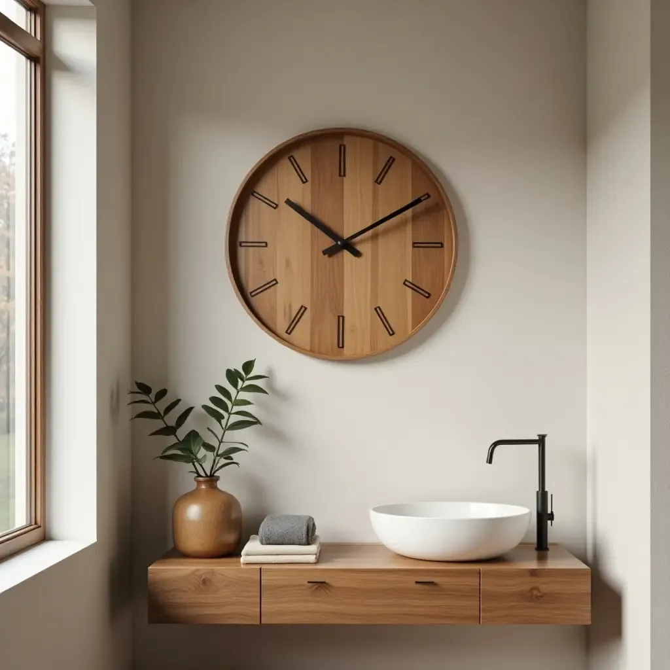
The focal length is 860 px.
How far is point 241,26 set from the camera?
9.12 feet

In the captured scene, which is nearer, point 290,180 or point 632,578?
point 632,578

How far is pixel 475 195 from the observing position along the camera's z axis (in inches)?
109

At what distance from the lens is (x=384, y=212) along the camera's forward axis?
2.74 metres

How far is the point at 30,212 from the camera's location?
2.30 metres

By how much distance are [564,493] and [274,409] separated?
0.96m

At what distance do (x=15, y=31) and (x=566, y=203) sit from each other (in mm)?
1689

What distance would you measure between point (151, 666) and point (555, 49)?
2.35 meters

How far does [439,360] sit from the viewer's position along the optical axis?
275 cm

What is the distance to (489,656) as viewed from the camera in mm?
2703

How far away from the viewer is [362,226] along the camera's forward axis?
9.02ft

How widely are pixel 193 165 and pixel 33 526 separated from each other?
3.97 ft

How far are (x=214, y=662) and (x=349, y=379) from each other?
99 cm

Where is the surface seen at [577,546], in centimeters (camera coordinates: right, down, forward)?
(76, 67, 271)

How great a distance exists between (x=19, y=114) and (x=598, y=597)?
213 cm

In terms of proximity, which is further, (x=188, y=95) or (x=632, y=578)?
(x=188, y=95)

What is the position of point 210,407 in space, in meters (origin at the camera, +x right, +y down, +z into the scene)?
(-0.39, 0.22, 2.68)

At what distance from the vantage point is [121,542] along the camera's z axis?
8.62 ft

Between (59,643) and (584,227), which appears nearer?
(59,643)

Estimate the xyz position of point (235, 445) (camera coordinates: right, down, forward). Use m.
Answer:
(-0.32, 0.35, 2.75)

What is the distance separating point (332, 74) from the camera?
9.08 feet
